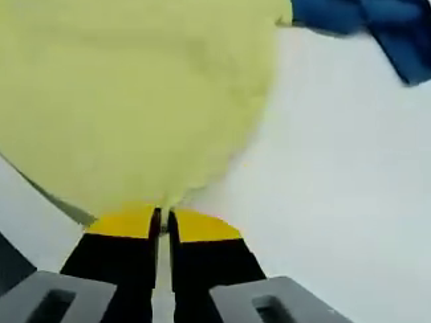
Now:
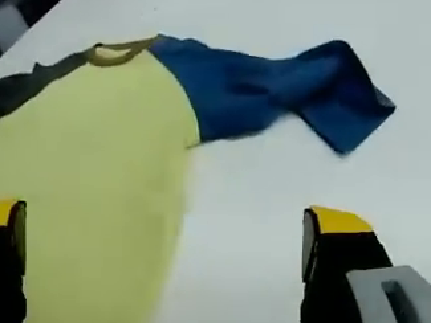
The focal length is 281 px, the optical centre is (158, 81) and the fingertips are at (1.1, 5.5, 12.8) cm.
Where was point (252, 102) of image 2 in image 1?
[342, 9]
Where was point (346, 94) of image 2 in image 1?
[418, 39]
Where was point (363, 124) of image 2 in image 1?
[424, 70]
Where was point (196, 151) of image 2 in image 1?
[285, 32]
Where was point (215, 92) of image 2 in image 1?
out of view
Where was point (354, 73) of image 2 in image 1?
[428, 26]
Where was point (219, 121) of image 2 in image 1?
[311, 13]
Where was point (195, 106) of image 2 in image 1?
out of view
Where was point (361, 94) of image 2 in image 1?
[428, 45]
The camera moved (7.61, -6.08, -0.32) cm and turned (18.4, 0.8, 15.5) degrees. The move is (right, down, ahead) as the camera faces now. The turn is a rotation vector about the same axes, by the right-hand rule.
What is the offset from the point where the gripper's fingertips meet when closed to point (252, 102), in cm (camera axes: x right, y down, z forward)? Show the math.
Same point in image 1: (342, 9)
Lens distortion: too large to triangulate
Depth by eye ≈ 24.6 cm
Right of the camera ≈ 8.6 cm
Down from the camera ≈ 2.0 cm
From the fingertips = (right, down, depth) - fingertips = (8.6, 2.0, 24.6) - (1.1, 5.5, 12.8) = (7.5, -3.5, 11.8) cm
If I closed now, would that point be between the fingertips? no
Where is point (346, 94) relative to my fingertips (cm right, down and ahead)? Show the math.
Same point in image 1: (418, 39)
Lens distortion: too large to triangulate
Depth by eye ≈ 21.4 cm
Right of the camera ≈ 17.1 cm
Down from the camera ≈ 1.2 cm
From the fingertips = (right, down, depth) - fingertips = (17.1, 1.2, 21.4) - (1.1, 5.5, 12.8) = (16.0, -4.3, 8.6) cm
If I closed now, would that point be between the fingertips? no
